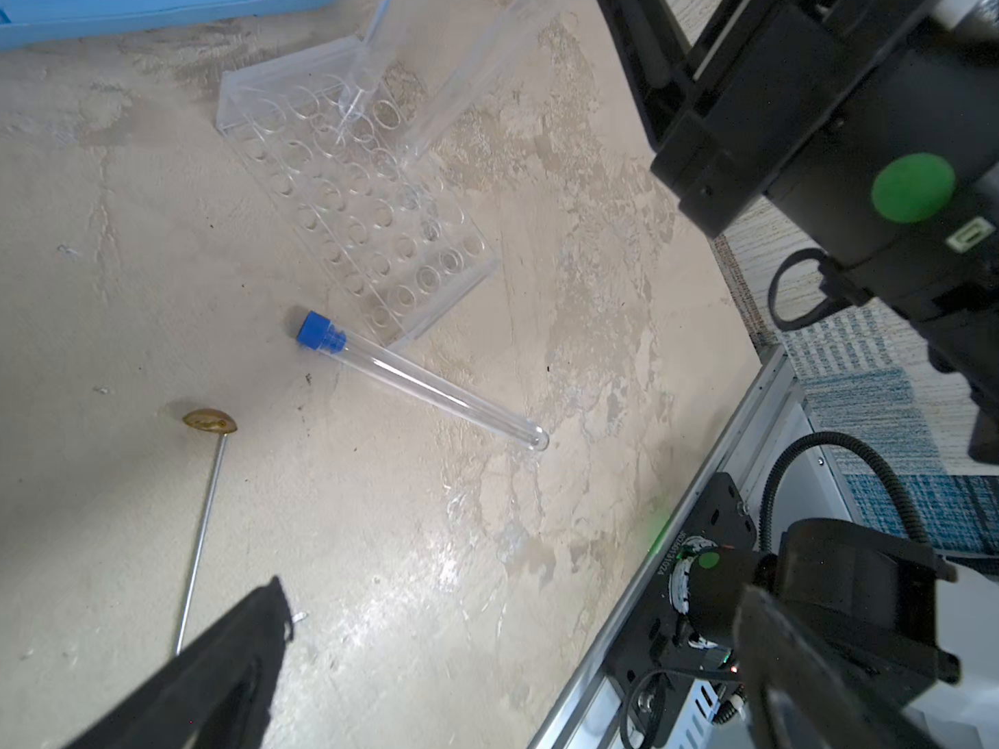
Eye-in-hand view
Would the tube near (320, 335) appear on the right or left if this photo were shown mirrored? Right.
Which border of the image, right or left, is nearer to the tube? Left.
